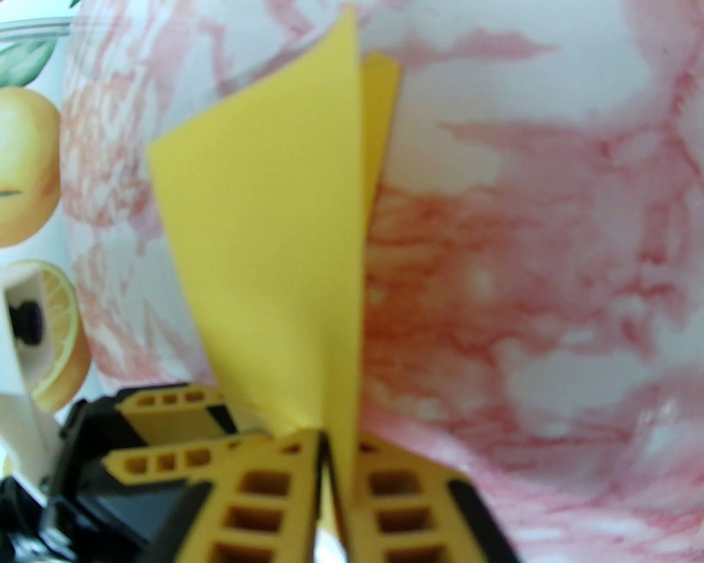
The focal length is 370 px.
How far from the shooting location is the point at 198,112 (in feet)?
0.454

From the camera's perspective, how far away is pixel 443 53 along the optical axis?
7.2cm

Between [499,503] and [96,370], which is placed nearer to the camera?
[499,503]

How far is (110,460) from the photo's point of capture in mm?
97

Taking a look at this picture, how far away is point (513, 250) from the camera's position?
0.073 meters

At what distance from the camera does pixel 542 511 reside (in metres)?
0.075

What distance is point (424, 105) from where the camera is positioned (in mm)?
79

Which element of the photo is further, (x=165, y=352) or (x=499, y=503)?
(x=165, y=352)

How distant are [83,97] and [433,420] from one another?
0.415m

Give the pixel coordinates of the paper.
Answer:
(275, 220)

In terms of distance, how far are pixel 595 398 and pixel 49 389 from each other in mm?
710

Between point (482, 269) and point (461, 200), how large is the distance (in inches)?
0.64

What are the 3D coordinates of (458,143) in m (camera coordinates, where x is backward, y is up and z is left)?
(-0.076, 0.028, -0.028)

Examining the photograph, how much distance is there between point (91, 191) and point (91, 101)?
0.293ft

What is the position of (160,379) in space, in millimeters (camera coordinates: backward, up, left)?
(-242, -84, 128)

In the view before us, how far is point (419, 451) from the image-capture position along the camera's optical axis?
0.333 ft

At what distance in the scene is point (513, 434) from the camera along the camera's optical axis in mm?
80
